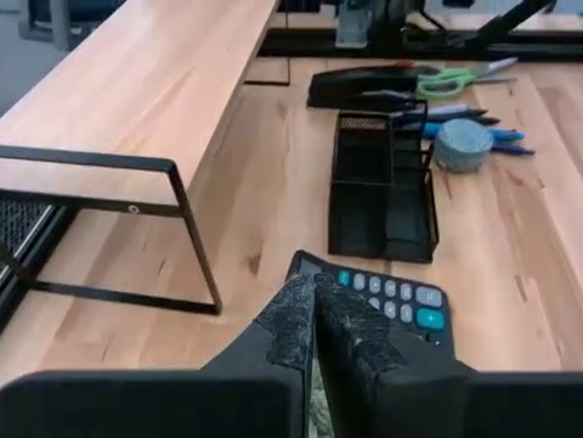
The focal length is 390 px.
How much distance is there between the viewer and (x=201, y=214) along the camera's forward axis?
1.480ft

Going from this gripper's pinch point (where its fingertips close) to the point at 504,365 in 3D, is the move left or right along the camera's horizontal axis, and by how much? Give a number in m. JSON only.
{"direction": "right", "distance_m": 0.170}

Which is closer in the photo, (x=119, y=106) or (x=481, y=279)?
(x=119, y=106)

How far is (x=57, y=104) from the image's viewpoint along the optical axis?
345 millimetres

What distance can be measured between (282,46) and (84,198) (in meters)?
0.538

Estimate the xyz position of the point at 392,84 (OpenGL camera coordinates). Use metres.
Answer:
(0.140, 0.186, -0.549)

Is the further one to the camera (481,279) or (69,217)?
(69,217)

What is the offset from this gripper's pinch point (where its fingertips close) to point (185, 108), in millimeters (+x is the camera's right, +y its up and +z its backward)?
(-97, 114, -223)

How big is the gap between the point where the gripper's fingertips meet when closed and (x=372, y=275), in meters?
0.263

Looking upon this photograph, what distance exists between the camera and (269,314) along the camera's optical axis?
0.256ft

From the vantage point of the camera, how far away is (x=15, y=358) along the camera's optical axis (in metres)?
0.340

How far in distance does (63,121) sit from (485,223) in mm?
426

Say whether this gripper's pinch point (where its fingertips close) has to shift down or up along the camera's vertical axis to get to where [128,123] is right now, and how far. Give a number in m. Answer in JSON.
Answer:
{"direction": "up", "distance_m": 0.099}

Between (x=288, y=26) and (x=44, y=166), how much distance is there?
60.7 cm

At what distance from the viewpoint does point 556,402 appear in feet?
0.118

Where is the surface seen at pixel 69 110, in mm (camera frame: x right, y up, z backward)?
(-194, 95, -337)

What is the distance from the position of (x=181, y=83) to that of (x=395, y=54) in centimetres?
44.5

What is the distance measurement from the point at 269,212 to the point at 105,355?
0.718 ft

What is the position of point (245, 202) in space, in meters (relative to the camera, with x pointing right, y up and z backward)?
(-0.054, 0.019, -0.461)

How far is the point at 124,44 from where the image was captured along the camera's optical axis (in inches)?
16.55

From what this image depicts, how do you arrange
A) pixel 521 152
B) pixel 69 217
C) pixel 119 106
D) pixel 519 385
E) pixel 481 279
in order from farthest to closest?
pixel 521 152, pixel 69 217, pixel 481 279, pixel 119 106, pixel 519 385

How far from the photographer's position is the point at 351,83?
552mm

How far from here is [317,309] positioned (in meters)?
0.087

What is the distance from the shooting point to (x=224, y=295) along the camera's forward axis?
37.9 cm

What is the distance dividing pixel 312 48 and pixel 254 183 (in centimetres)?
33.7

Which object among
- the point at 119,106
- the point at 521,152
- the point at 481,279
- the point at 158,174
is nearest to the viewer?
the point at 158,174

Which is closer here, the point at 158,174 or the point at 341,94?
the point at 158,174
